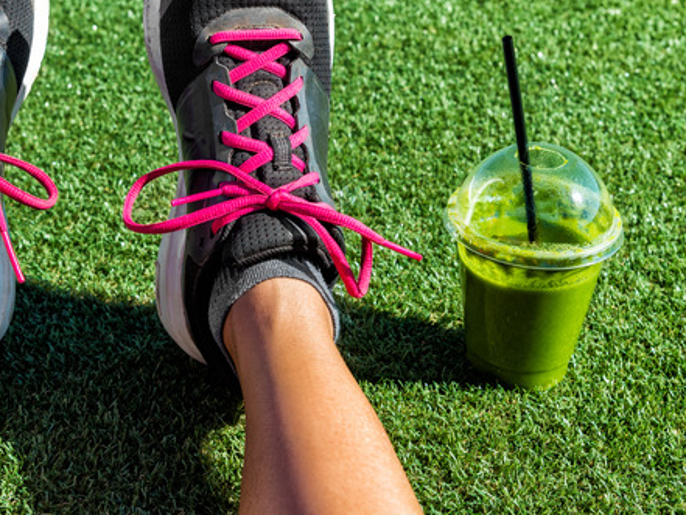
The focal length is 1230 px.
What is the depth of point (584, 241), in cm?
62.0
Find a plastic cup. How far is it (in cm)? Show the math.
Pixel: (525, 271)
Edge pixels: (518, 386), (543, 143)
Apparent size = sqrt((543 - 518)**2 + (386 - 143)**2) = 244 px
True size ~ 12.4 cm
Distance from the camera = focal length * true size / apparent size = 1230 * 12.4 / 244 = 62.5 cm
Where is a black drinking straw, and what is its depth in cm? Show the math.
Pixel: (521, 137)
Edge pixels: (507, 35), (534, 241)
Apparent size = sqrt((534 - 507)**2 + (241 - 35)**2) = 208 px
True size ~ 10.3 cm
Distance from the camera = focal length * true size / apparent size = 1230 * 10.3 / 208 = 60.9 cm
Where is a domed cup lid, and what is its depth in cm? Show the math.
Pixel: (556, 210)
Edge pixels: (448, 201), (623, 223)
Apparent size = sqrt((623 - 448)**2 + (223 - 201)**2) = 176 px
True size ~ 8.9 cm
Distance from the camera = focal length * true size / apparent size = 1230 * 8.9 / 176 = 62.2 cm
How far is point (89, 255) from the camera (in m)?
0.74
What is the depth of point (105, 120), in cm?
84.1
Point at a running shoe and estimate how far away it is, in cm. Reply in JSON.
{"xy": [240, 109], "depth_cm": 69.8}
